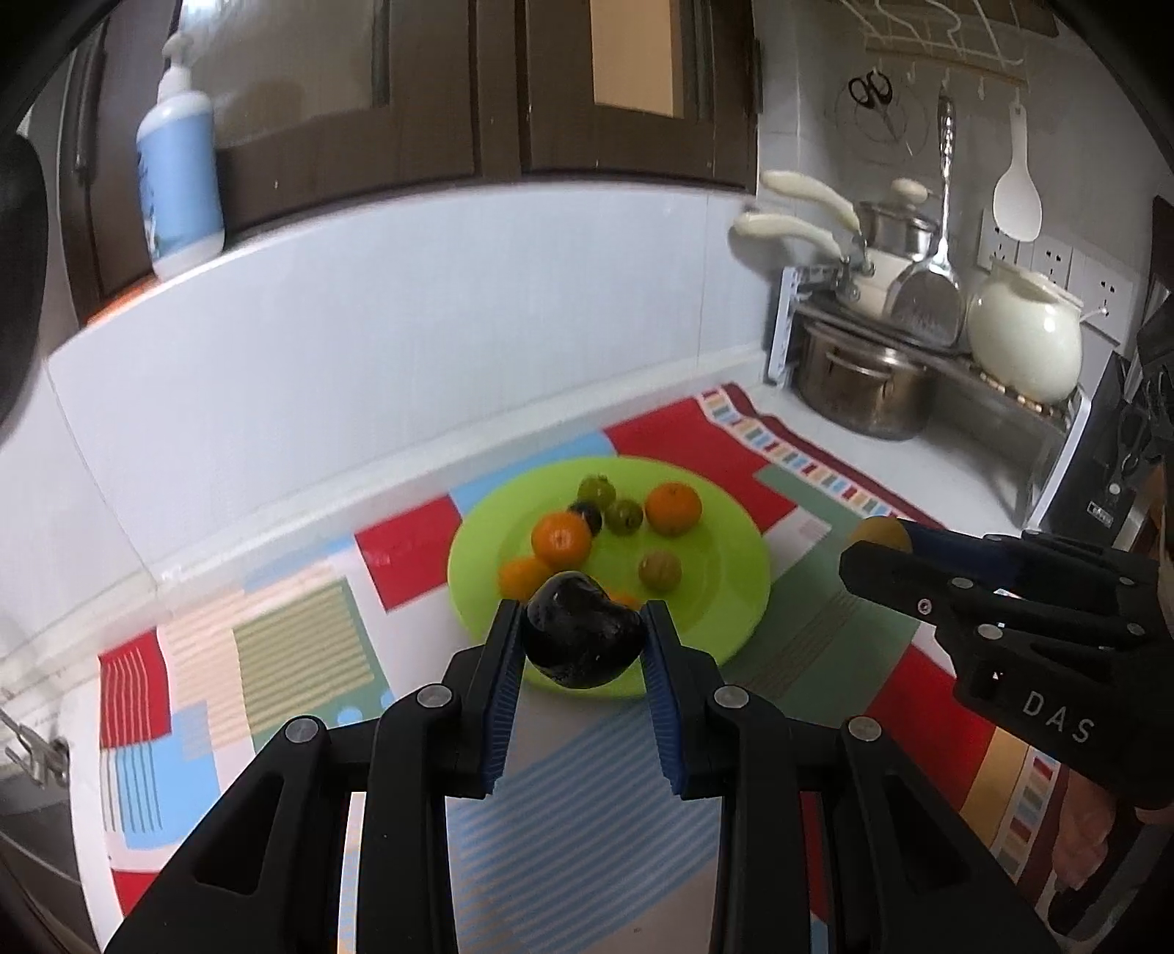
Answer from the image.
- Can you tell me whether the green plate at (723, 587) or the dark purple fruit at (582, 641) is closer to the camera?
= dark purple fruit
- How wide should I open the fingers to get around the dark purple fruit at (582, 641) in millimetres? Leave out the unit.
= 29
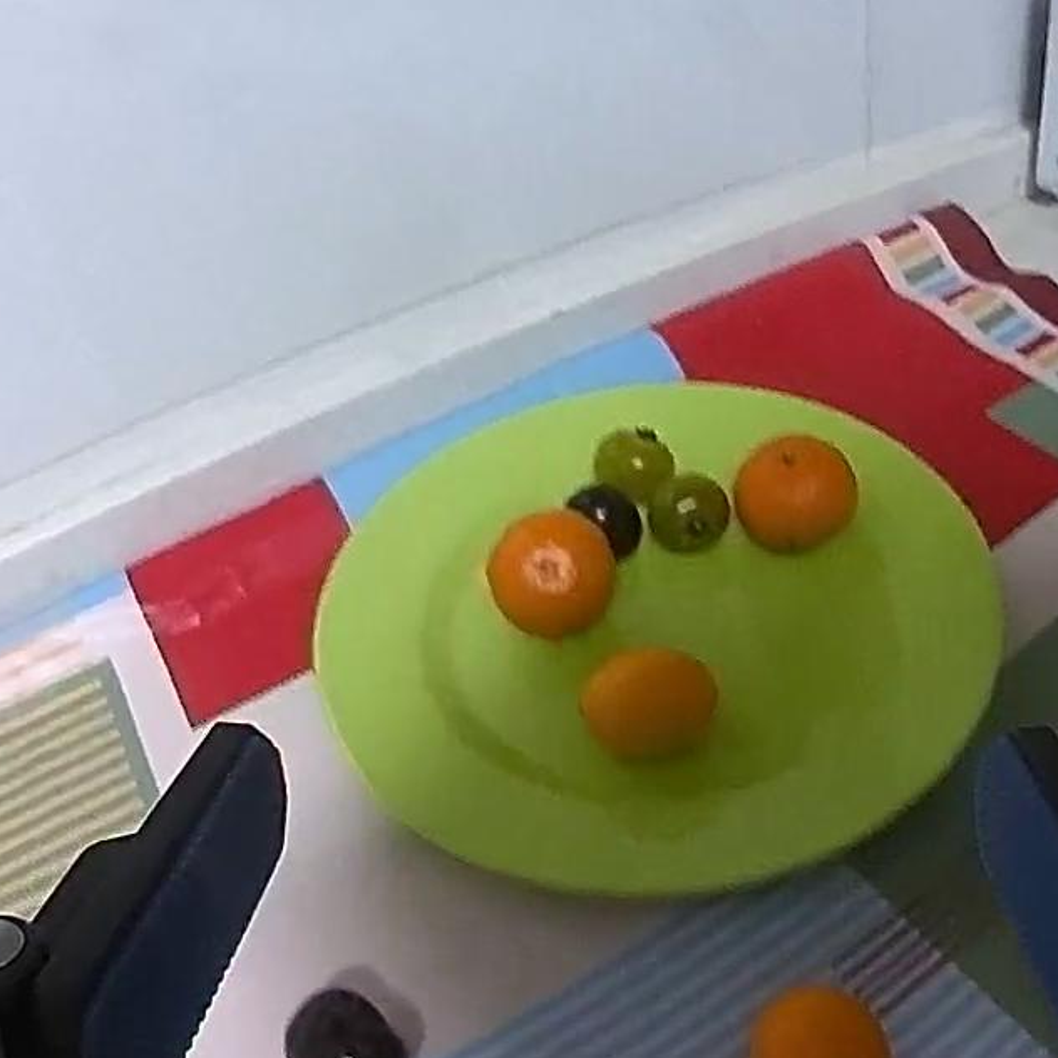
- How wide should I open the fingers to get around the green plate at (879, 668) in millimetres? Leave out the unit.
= 215
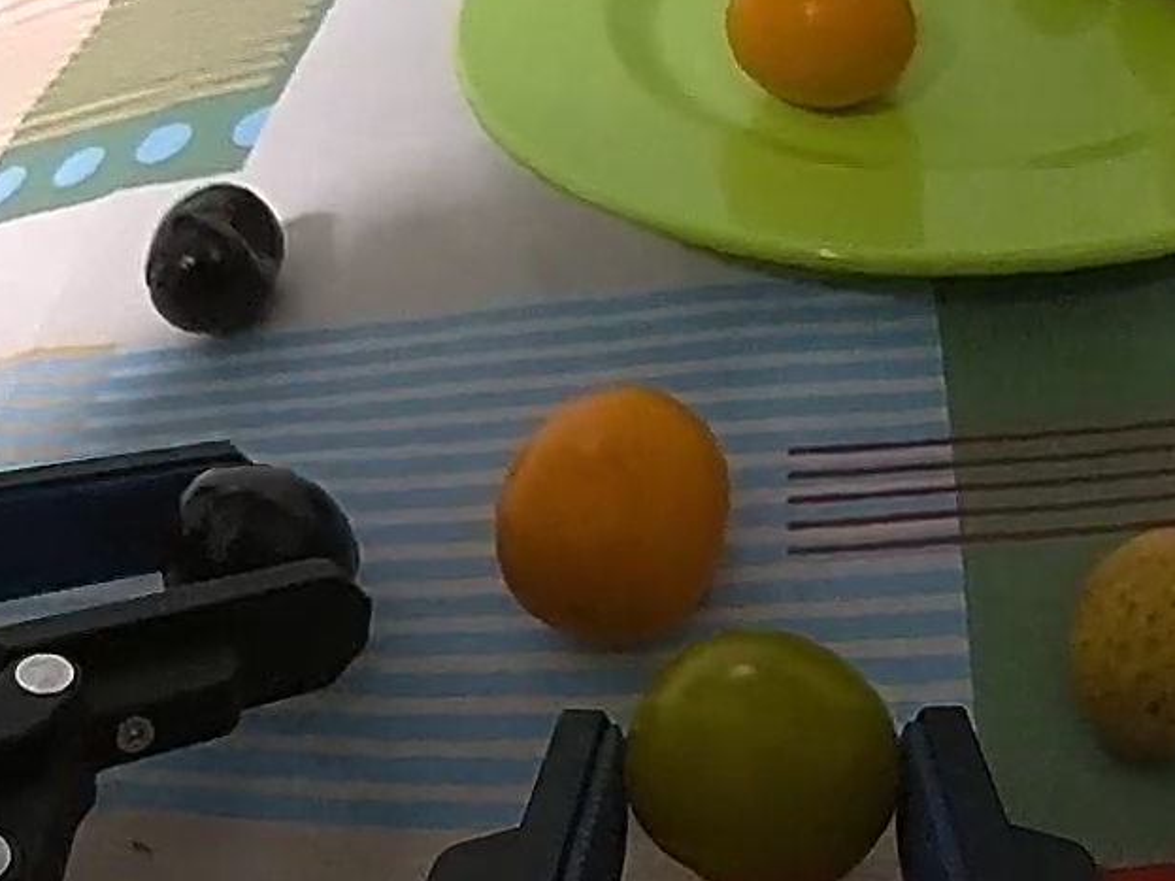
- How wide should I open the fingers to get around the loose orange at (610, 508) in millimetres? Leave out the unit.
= 30
